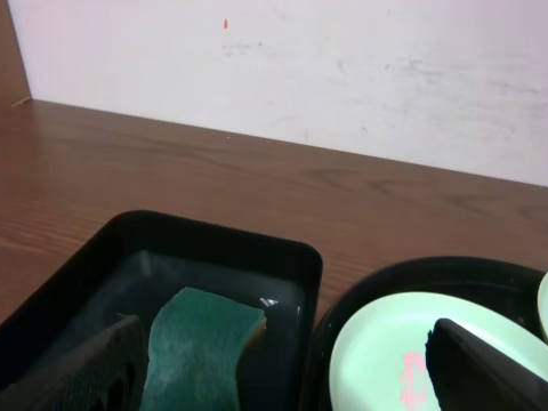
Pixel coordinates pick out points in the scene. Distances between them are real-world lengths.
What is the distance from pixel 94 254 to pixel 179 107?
1.200ft

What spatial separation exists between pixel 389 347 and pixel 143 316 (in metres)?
0.192

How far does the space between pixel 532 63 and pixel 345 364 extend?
0.486m

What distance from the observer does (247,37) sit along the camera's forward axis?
53.2 centimetres

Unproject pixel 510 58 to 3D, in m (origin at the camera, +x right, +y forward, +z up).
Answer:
(0.321, 0.487, 0.199)

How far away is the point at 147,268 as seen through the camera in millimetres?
337

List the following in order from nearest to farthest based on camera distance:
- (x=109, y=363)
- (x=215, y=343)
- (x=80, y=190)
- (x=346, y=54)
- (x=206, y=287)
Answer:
(x=109, y=363) → (x=215, y=343) → (x=206, y=287) → (x=80, y=190) → (x=346, y=54)

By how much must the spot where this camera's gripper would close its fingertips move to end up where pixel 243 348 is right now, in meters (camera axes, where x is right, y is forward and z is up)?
(-0.023, 0.155, -0.063)

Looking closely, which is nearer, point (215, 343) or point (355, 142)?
point (215, 343)

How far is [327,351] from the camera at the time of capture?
256mm

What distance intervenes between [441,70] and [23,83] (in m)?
0.672

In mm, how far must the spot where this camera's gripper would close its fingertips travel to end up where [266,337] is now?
203

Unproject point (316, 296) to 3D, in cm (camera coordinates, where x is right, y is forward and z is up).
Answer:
(3.4, 29.4, -7.2)

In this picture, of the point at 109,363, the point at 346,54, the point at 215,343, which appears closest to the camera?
the point at 109,363

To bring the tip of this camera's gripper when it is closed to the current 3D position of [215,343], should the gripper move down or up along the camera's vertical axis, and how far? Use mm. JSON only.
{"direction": "down", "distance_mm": 56}

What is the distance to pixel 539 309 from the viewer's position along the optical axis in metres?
0.291

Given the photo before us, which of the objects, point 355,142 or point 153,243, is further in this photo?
point 355,142

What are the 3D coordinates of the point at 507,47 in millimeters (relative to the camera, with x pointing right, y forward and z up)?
(312, 480, 212)

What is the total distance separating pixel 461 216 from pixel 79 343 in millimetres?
437

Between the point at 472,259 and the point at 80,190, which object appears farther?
the point at 80,190

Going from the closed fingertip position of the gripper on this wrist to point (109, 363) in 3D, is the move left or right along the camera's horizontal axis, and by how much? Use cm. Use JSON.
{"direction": "left", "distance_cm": 3.7}

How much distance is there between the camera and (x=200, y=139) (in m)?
0.588

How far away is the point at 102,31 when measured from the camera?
0.572m

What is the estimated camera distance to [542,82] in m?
0.495

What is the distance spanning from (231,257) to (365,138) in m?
0.335

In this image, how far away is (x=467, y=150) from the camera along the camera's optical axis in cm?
55.8

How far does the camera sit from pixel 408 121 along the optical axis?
1.810ft
